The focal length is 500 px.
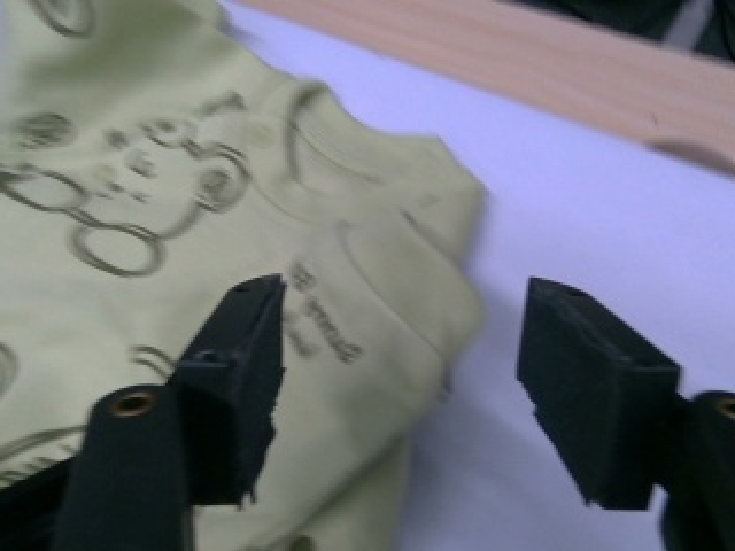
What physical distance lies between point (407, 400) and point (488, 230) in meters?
0.074

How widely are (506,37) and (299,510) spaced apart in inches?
10.09

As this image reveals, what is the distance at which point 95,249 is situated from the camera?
0.600ft

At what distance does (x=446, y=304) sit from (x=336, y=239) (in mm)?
46

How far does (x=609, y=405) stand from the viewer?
0.072 metres

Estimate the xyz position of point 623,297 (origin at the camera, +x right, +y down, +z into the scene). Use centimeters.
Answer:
(8.6, 0.7, 16.9)

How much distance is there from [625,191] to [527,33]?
0.131 m

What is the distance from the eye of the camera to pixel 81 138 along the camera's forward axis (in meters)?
0.213

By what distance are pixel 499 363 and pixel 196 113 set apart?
161 mm

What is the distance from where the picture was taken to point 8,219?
0.186 m

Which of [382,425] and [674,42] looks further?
[674,42]

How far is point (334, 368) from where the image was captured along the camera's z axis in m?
0.155

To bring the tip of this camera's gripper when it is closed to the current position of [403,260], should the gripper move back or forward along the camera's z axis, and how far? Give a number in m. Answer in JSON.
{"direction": "forward", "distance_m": 0.062}

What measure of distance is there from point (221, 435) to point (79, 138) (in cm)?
19.6

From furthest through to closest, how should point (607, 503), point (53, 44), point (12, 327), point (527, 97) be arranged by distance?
1. point (527, 97)
2. point (53, 44)
3. point (12, 327)
4. point (607, 503)

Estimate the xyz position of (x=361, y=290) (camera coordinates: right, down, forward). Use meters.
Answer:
(-0.002, 0.005, 0.169)

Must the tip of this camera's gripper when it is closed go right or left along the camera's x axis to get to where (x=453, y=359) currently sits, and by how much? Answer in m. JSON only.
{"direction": "right", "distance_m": 0.021}

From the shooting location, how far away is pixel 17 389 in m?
0.159

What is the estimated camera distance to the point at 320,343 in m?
0.160

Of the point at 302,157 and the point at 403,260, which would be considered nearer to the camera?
the point at 403,260

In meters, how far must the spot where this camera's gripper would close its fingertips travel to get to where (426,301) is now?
0.055

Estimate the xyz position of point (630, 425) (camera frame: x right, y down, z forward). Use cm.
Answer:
(3.7, 2.1, 7.1)

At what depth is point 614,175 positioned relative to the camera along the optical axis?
195mm

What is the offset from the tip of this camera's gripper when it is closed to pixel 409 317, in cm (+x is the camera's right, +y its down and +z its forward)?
(0.8, 0.7, 5.1)

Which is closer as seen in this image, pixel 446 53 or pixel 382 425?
pixel 382 425

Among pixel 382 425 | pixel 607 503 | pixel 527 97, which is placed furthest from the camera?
pixel 527 97

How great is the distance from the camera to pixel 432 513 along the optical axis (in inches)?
5.56
